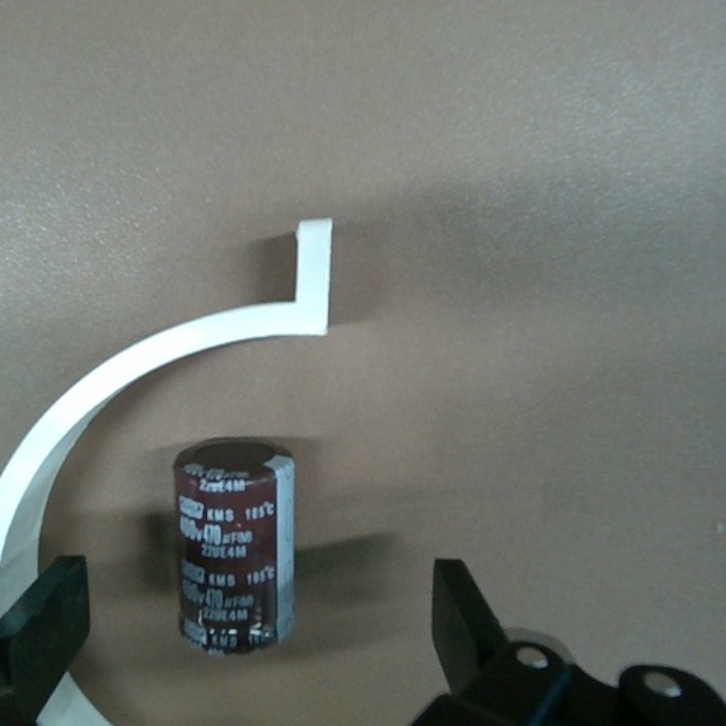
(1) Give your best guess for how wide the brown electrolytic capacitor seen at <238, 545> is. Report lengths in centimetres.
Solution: 2.7 cm
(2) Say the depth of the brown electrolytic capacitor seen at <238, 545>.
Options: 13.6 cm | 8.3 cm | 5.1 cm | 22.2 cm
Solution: 13.6 cm
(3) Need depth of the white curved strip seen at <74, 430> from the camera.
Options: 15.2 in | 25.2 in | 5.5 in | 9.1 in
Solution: 5.5 in
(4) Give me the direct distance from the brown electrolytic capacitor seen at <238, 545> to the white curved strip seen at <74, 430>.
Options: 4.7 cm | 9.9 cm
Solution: 4.7 cm
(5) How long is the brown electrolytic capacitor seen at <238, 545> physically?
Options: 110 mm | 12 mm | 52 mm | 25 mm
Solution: 52 mm
